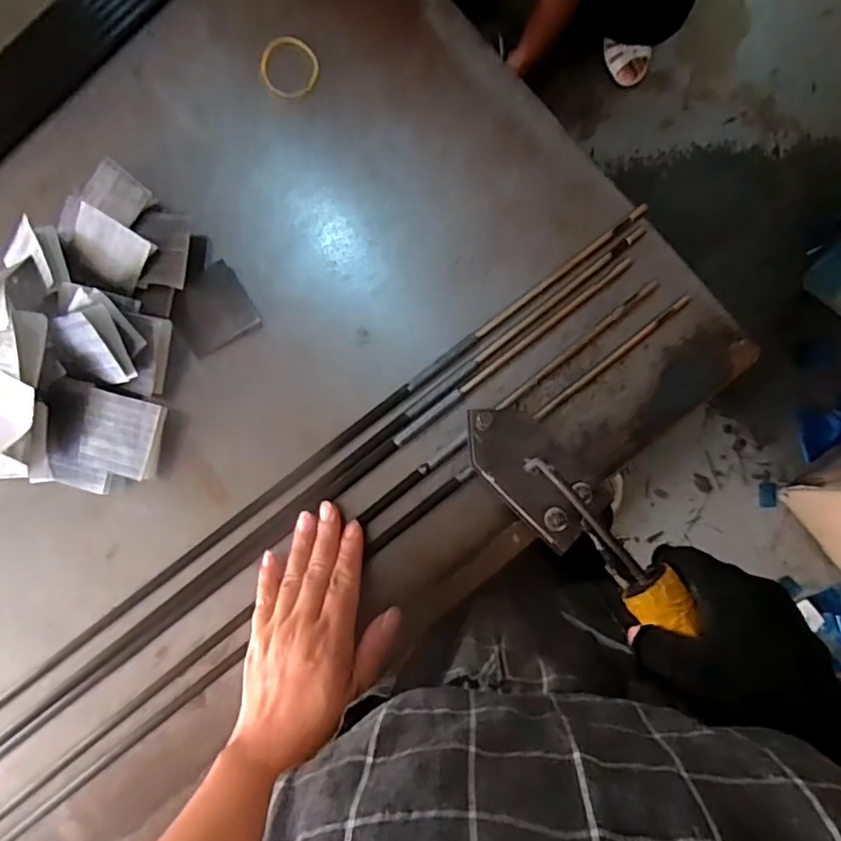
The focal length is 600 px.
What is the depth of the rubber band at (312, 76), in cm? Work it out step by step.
Endpoints: (289, 35), (289, 100)
Actual span ≈ 5.1 cm
Span in the image = 100 - 35 = 65 px
Distance = focal length · actual span / span in the image = 600 · 5.1 / 65 = 47.1 cm
